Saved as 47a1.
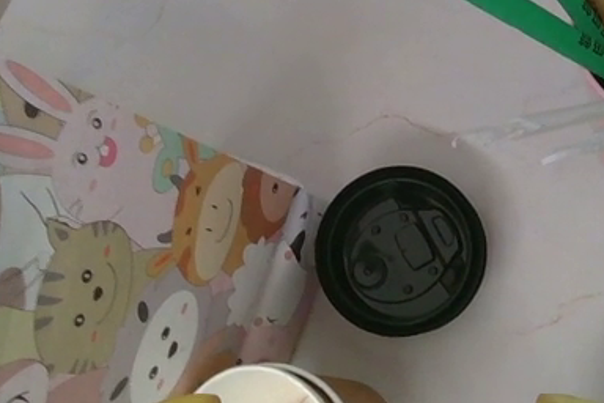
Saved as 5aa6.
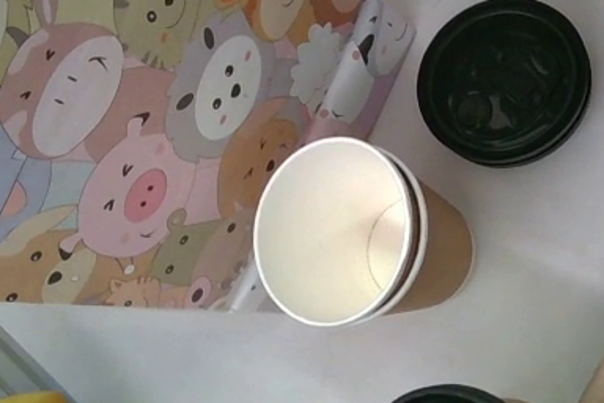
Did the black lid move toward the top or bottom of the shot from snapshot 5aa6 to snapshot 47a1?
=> bottom
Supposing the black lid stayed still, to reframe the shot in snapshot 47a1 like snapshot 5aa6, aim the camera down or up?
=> down
